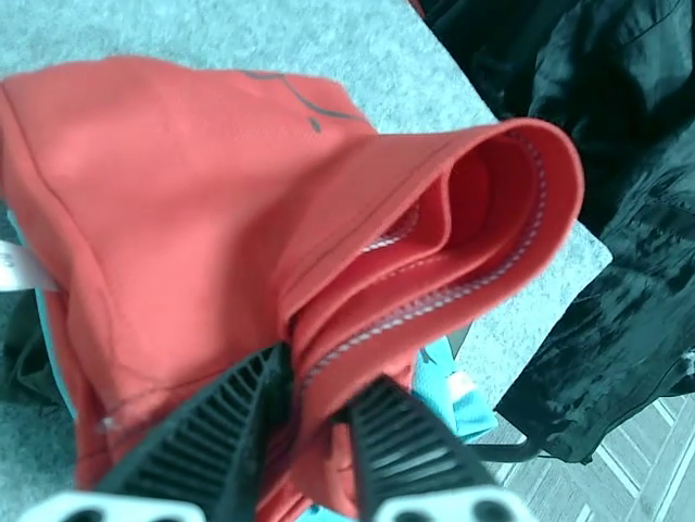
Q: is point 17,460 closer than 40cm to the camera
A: Yep.
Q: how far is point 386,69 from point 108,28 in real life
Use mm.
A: ~163mm.
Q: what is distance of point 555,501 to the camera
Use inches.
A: ~43.3in.
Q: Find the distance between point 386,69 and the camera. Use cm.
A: ~32.2cm.
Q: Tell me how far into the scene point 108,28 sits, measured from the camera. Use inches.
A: ~10.1in.
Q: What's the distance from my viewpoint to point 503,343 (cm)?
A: ~31.3cm.
